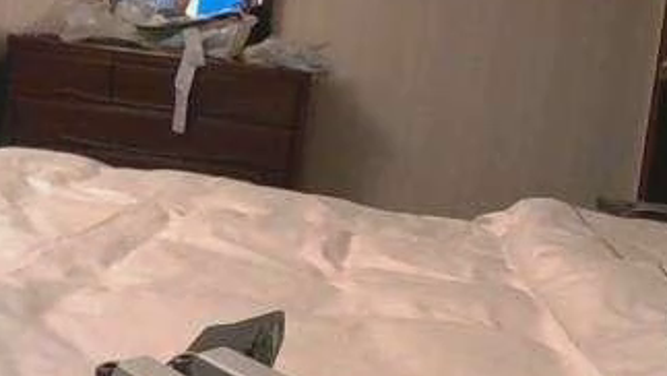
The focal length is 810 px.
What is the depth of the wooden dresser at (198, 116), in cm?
313.2
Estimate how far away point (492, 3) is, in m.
3.804
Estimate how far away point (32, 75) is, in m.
3.141
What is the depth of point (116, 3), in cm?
338.4
